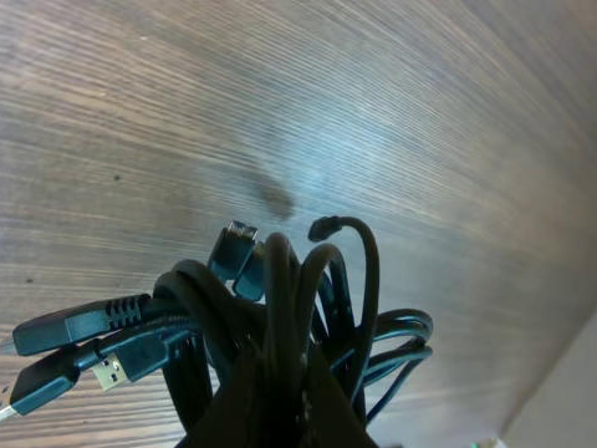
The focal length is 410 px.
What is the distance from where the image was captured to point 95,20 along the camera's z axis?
175mm

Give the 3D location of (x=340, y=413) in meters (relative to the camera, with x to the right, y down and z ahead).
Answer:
(0.007, 0.030, 0.064)

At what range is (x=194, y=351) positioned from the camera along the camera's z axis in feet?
0.43

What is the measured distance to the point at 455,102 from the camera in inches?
12.49

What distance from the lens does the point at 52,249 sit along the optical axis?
8.33 inches

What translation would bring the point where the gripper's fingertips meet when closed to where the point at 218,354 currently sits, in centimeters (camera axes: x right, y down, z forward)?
(-1.7, 0.1, 1.1)

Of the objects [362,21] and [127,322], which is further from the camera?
[362,21]

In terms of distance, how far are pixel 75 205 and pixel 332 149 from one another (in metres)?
0.16

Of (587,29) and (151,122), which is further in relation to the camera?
(587,29)

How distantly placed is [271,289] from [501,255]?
1.484ft

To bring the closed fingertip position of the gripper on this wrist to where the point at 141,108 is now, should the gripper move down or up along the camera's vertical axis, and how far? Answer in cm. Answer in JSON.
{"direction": "up", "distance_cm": 9.3}

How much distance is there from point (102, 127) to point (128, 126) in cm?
1.3

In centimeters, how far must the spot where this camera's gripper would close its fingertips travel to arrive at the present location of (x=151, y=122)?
16.0

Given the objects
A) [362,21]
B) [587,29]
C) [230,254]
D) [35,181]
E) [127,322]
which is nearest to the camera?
[127,322]

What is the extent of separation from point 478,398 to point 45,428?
642mm

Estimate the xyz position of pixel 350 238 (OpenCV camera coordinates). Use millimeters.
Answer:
(41, 12, 326)

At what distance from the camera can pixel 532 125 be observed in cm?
38.4

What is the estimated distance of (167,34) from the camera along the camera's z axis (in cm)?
19.3

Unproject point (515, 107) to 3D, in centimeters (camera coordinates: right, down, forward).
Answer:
(18.9, -10.2, 35.8)

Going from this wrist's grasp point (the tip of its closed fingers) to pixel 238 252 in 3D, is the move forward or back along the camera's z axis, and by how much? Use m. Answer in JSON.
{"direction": "forward", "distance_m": 0.077}

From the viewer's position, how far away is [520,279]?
1.749ft

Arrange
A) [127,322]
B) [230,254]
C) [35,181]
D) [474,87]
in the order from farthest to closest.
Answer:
[474,87] > [35,181] > [230,254] > [127,322]

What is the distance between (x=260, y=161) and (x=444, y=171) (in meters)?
0.18

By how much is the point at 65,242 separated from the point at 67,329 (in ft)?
0.33

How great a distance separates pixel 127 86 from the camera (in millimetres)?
194

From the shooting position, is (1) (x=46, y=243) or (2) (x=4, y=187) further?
(1) (x=46, y=243)

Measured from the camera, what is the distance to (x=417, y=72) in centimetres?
28.4
